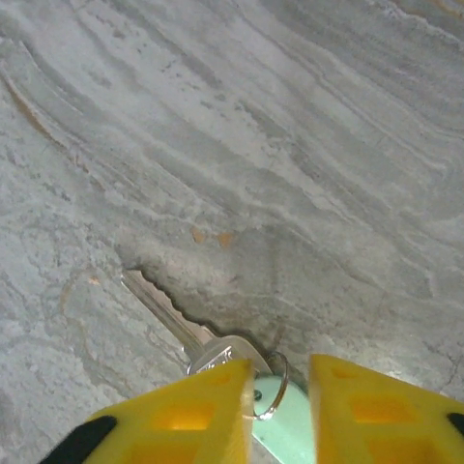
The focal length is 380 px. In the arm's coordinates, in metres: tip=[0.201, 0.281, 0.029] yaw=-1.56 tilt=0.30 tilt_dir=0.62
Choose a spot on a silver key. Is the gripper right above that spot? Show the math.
Silver key: pixel (209, 350)
Spot straight below the gripper: (290, 346)
Error right in the picture ≈ -0.024 m
Error up in the picture ≈ -0.003 m
Picture right, in the arm's axes = (cos(yaw), sin(yaw)) = (cos(-1.56), sin(-1.56)) = (0.011, -1.000)
Picture up, in the arm's axes = (-sin(yaw), cos(yaw)) = (1.000, 0.011)
Move = error right × picture right + error up × picture up = -0.024 × (0.011, -1.000) + (-0.003) × (1.000, 0.011) = (-0.003, 0.024) m
Target = tip + move = (0.201, 0.281) + (-0.003, 0.024) = (0.198, 0.305) m
Distance to move = √((-0.003)² + 0.024²) = 0.024 m
Lined up (within 0.02 m)? 0.024 ≥ 0.02, so no
